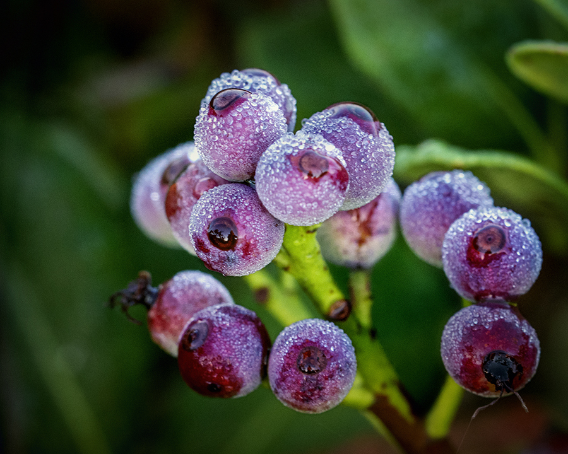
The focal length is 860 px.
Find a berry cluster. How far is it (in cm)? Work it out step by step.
Pixel: (478, 278)
Opposite edges: (447, 172), (510, 391)
Size in the image = sqrt((510 - 447)^2 + (391 - 172)^2) = 228 px
Real size: about 1.7 cm
Depth = focal length * real size / size in the image = 860 * 1.7 / 228 = 6.4 cm
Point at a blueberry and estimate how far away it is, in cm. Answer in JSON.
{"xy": [357, 149], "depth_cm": 6.2}
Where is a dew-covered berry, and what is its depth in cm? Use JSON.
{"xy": [172, 303], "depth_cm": 7.1}
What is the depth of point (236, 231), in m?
0.06
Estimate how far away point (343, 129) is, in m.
0.06
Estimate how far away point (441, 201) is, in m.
0.07
